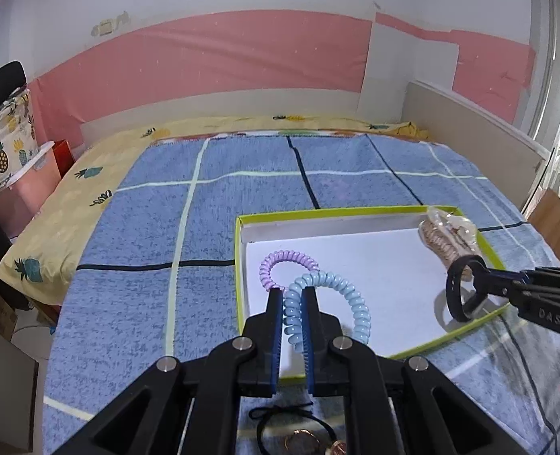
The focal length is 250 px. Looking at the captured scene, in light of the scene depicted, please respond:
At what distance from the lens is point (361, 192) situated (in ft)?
1.095

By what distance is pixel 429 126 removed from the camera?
107.3cm

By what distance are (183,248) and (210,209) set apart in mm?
68

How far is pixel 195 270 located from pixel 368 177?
11.29 inches

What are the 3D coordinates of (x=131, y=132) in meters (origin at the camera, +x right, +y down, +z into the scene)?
(-0.863, -0.548, 1.166)

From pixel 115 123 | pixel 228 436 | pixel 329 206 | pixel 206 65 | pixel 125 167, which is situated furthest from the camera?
pixel 115 123

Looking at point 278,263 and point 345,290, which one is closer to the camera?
point 345,290

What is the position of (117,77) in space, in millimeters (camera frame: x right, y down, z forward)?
(-917, -836, 970)

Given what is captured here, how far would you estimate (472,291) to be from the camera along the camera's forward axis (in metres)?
0.202

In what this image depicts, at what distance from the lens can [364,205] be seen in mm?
311

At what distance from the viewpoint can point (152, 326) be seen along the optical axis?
0.575ft

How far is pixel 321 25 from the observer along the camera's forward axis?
0.953 meters

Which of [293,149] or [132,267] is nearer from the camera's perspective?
[132,267]

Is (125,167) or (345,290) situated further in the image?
(125,167)

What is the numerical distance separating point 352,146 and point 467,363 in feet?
1.280

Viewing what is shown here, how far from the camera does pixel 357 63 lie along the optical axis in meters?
1.106

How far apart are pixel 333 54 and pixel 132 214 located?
1.297m

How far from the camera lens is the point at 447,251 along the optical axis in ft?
0.726

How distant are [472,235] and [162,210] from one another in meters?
0.373

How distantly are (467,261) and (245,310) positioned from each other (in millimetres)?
187

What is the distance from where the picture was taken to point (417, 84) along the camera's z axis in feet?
3.577

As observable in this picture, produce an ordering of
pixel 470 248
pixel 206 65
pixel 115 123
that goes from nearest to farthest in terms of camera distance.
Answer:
pixel 470 248 < pixel 206 65 < pixel 115 123

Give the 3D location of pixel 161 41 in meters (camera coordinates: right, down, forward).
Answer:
(-0.632, -0.967, 0.899)
